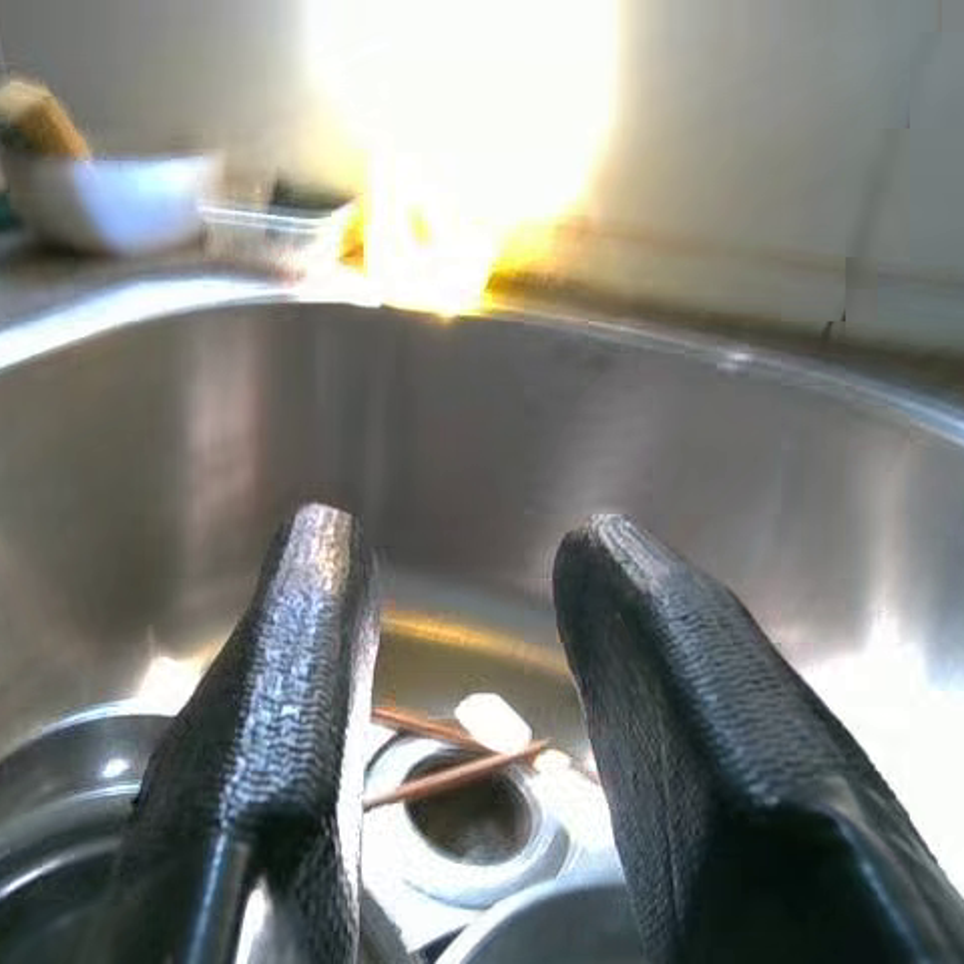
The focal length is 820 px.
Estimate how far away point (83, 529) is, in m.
0.396
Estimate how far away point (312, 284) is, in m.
0.459
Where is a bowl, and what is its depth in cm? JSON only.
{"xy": [95, 205], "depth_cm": 45.8}
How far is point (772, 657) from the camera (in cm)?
6.8
